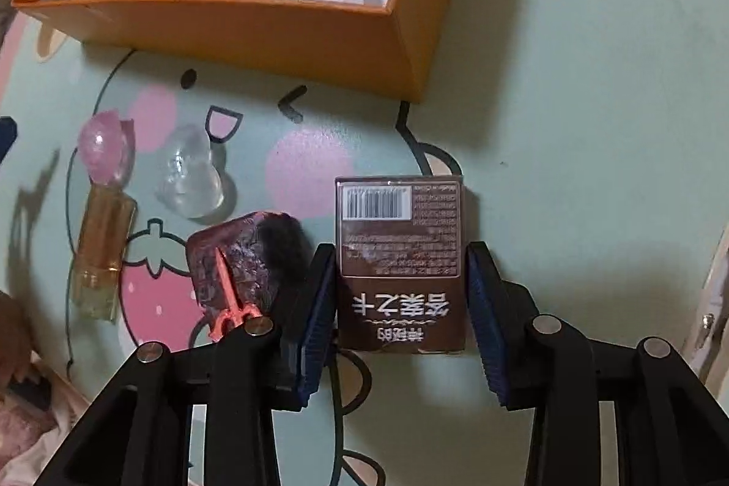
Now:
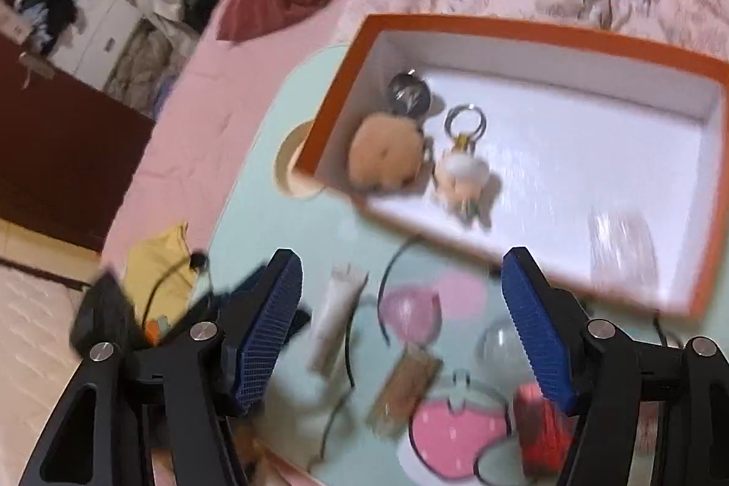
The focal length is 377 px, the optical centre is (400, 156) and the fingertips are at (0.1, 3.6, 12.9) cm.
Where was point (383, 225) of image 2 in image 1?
[99, 57]
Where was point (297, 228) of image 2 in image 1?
[43, 89]
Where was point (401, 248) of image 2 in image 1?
[109, 77]
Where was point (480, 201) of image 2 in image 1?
out of view
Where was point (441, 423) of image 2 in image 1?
[146, 293]
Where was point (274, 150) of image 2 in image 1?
[40, 21]
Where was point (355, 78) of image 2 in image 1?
out of view
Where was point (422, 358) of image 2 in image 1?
[110, 201]
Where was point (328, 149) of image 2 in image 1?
out of view
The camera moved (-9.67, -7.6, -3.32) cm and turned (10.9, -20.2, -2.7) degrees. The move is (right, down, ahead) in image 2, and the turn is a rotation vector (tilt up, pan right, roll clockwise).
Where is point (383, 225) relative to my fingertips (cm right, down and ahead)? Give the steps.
Same point in image 1: (99, 57)
Lens distortion: too large to triangulate
Depth ≈ 26.3 cm
Right of the camera = (x − centre x) × depth ÷ focal length = (383 − 400) × 26.3 ÷ 377 = -1.2 cm
Down from the camera = (y − centre y) × depth ÷ focal length = (225 − 156) × 26.3 ÷ 377 = 4.8 cm
From the fingertips = (right, down, depth) − fingertips = (-1.2, 4.8, 26.3) − (0.1, 3.6, 12.9) = (-1.3, 1.2, 13.4) cm
Between the fingers? no
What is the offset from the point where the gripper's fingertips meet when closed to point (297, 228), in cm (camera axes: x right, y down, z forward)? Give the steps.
Same point in image 1: (43, 89)
Lens distortion: too large to triangulate
Depth ≈ 29.7 cm
Right of the camera ≈ -8.5 cm
Down from the camera ≈ 5.9 cm
From the fingertips = (right, down, depth) − fingertips = (-8.5, 5.9, 29.7) − (0.1, 3.6, 12.9) = (-8.6, 2.3, 16.8) cm
Between the fingers? no
